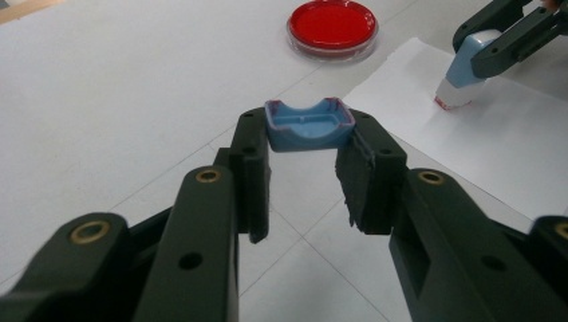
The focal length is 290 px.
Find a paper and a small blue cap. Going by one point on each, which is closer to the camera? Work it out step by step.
Paper: at (482, 141), depth ≈ 19.1 cm
Small blue cap: at (310, 124), depth ≈ 10.8 cm
Compare the depths: 10.8 < 19.1
Closer to the camera: small blue cap
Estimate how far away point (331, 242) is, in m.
0.157
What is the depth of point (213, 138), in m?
0.203
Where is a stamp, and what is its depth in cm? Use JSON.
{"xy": [461, 75], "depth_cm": 18.4}
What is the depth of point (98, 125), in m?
0.215
